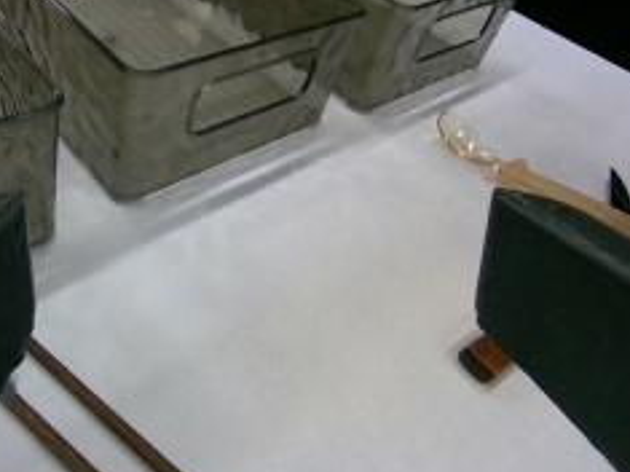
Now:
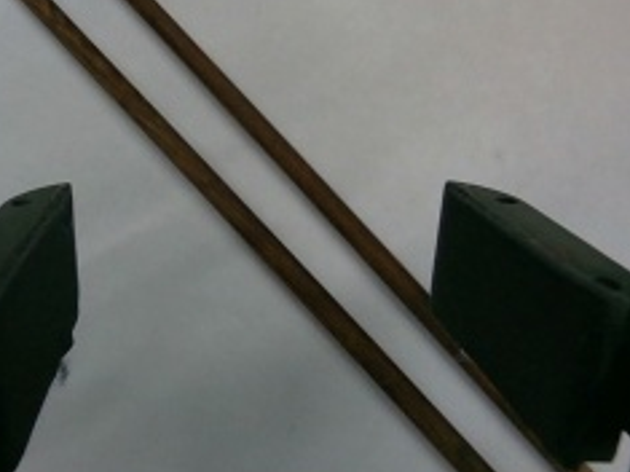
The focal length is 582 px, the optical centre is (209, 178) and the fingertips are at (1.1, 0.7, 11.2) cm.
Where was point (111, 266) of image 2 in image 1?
out of view
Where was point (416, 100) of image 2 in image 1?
[292, 454]
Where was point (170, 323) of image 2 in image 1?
out of view
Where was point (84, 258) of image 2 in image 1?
out of view
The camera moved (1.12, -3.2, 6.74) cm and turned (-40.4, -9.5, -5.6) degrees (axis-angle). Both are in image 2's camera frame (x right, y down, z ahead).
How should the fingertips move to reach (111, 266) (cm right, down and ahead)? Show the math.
Same point in image 1: out of view, so can't triangulate
Depth by eye ~ 13.7 cm
Right of the camera = (x - centre x) * depth / focal length = (111 - 209) * 13.7 / 582 = -2.3 cm
Down from the camera = (y - centre y) * depth / focal length = (266 - 178) * 13.7 / 582 = 2.1 cm
From the fingertips = (right, down, depth) - fingertips = (-2.3, 2.1, 13.7) - (1.1, 0.7, 11.2) = (-3.4, 1.4, 2.5) cm
Would the fingertips close on that exact spot? no
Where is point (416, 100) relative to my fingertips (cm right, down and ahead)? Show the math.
Same point in image 1: (292, 454)
Lens distortion: small
Corrected for the turn = (292, 454) rotated by (40.4, 9.5, 5.6) degrees = (382, 35)
Parallax in y = 35 - 100 = -65 px
Pixels from centre = 35 - 178 = -143 px
Depth = (focal length * move down - pixels from centre * move ahead) / parallax = (582 * (-3.2) - (-143) * 6.74) / (-65) = (-1862.4 - (-963.82)) / (-65) = -898.58 / (-65) = 13.8 cm
Right of the camera = (x - centre x) * depth / focal length = (416 - 209) * 13.8 / 582 = 4.9 cm
Down from the camera = (y - centre y) * depth / focal length = (100 - 178) * 13.8 / 582 = -1.8 cm
From the fingertips = (right, down, depth) - fingertips = (4.9, -1.8, 13.8) - (1.1, 0.7, 11.2) = (3.8, -2.5, 2.6) cm
Would the fingertips close on that exact spot? no
